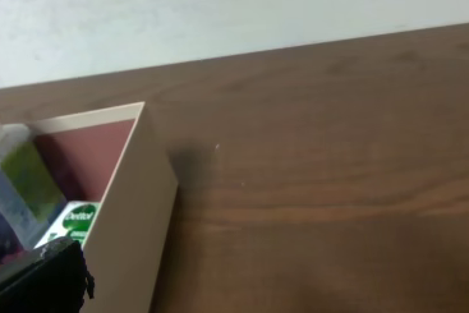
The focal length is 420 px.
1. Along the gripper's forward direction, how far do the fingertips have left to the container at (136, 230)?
16.0 centimeters.
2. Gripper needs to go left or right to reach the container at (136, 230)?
Left.
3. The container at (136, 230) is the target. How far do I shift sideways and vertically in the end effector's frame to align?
Left by 10.1 centimeters; down by 11.7 centimeters.
